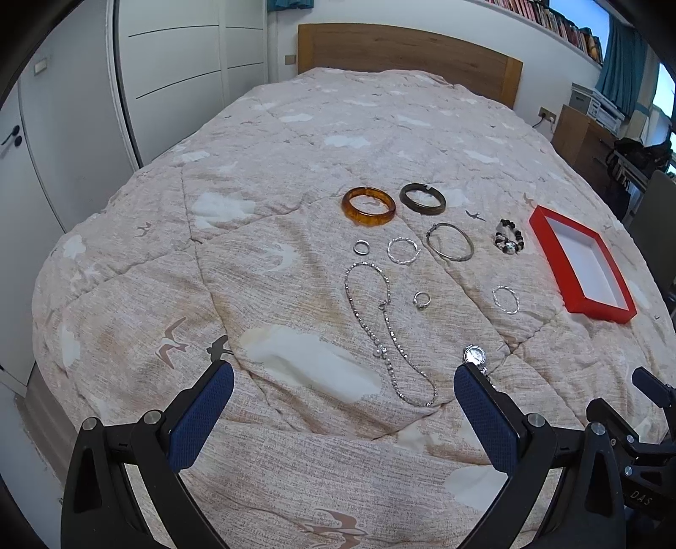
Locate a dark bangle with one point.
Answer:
(423,197)

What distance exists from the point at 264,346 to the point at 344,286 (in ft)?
0.347

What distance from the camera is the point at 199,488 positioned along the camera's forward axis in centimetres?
11.6

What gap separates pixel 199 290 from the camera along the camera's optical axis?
0.260 meters

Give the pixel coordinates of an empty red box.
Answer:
(581, 265)

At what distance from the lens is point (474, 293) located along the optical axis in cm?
27.7

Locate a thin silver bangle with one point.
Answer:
[449, 242]

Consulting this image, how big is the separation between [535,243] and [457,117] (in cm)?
81.5

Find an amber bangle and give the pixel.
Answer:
[369, 206]

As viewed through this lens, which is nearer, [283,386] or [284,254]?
[283,386]

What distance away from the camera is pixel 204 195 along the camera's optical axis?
35.7 cm

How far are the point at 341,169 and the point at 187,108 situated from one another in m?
1.054

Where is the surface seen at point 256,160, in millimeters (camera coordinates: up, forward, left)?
(241, 432, 165)

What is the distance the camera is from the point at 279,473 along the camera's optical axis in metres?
0.131

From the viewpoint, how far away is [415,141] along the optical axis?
21.88 inches

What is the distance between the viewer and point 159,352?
19.9 cm

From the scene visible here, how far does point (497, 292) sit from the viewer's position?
27.8 centimetres

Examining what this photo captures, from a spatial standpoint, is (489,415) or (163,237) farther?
(163,237)

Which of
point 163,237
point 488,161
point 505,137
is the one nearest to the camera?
point 163,237

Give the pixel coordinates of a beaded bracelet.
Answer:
(509, 242)

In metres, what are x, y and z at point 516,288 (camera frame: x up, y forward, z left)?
(0.000, 0.281, -0.220)

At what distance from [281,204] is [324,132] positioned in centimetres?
33.6

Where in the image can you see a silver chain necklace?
(387,334)
